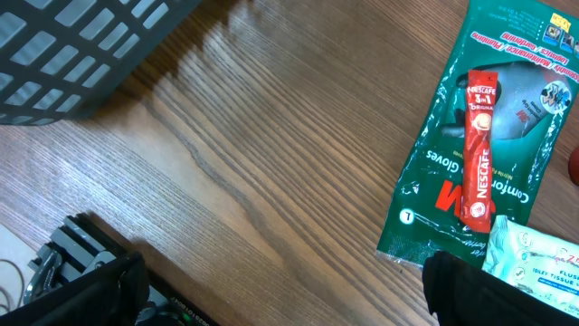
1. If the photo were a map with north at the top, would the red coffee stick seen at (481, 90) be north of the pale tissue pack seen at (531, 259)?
yes
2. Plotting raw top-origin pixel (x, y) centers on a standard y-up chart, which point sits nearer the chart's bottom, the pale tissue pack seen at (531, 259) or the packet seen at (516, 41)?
the packet
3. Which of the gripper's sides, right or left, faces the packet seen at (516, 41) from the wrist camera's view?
right
